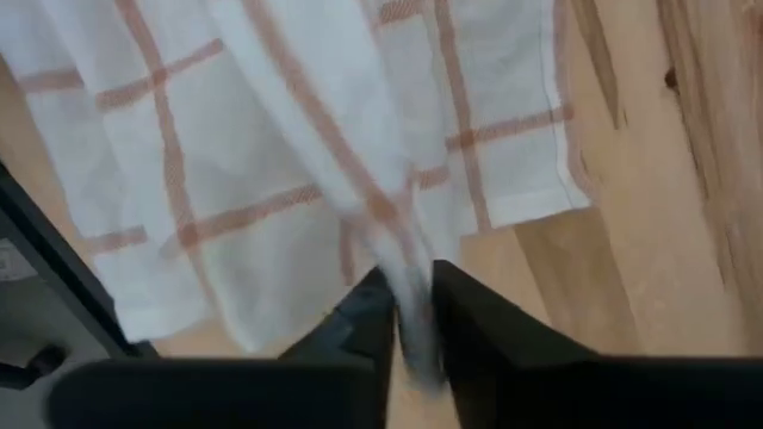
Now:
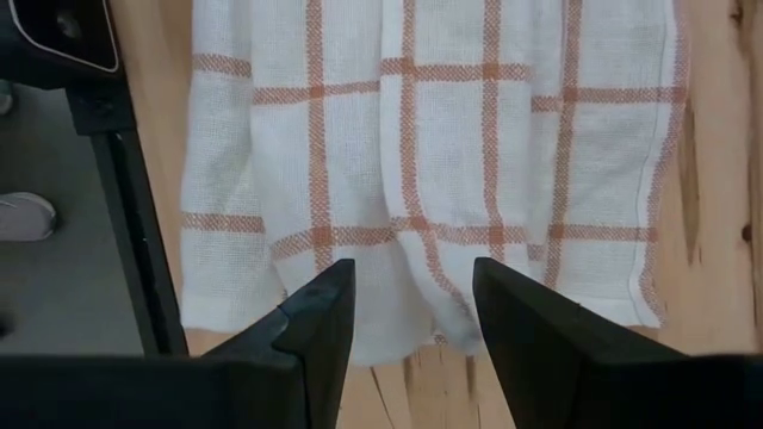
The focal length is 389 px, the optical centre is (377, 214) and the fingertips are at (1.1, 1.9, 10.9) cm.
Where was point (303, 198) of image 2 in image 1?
[164, 201]
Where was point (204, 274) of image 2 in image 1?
[129, 290]
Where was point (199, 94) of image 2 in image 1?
[43, 120]
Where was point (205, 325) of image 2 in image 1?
[149, 334]
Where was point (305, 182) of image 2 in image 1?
[163, 184]
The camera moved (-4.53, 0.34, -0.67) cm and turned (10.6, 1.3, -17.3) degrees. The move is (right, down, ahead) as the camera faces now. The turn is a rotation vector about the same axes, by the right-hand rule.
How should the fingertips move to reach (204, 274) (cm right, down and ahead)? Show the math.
In image 1: (129, 290)
Lens distortion: small
With the camera's turn undone = (129, 290) rotated by (-10.6, -1.3, 17.3) degrees = (84, 284)
Disparity in x = 84 - 204 = -120 px
Pixels from centre = 84 - 377 = -293 px
Depth = (focal length · move right - pixels from centre · move ahead) / disparity = (389 · (-4.53) - (-293) · (-0.67)) / (-120) = (-1762.17 - 196.31) / (-120) = -1958.48 / (-120) = 16.3 cm
Right of the camera = (x - centre x) · depth / focal length = (204 - 377) · 16.3 / 389 = -7.2 cm
Down from the camera = (y - centre y) · depth / focal length = (274 - 214) · 16.3 / 389 = 2.5 cm
Offset = (right, down, depth) - fingertips = (-7.2, 2.5, 16.3) - (1.1, 1.9, 10.9) = (-8.3, 0.6, 5.4) cm
Would the fingertips close on that exact spot? no
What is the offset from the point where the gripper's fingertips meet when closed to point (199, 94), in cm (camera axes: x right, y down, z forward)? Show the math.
In image 1: (43, 120)
Lens distortion: small
With the camera's turn undone = (43, 120) rotated by (-10.6, -1.3, 17.3) degrees = (76, 99)
Disparity in x = 76 - 199 = -123 px
Pixels from centre = 76 - 377 = -301 px
Depth = (focal length · move right - pixels from centre · move ahead) / disparity = (389 · (-4.53) - (-301) · (-0.67)) / (-123) = (-1762.17 - 201.67) / (-123) = -1963.84 / (-123) = 16.0 cm
Right of the camera = (x - centre x) · depth / focal length = (199 - 377) · 16.0 / 389 = -7.3 cm
Down from the camera = (y - centre y) · depth / focal length = (94 - 214) · 16.0 / 389 = -4.9 cm
Offset = (right, down, depth) - fingertips = (-7.3, -4.9, 16.0) - (1.1, 1.9, 10.9) = (-8.4, -6.8, 5.1) cm
Would the fingertips close on that exact spot? no
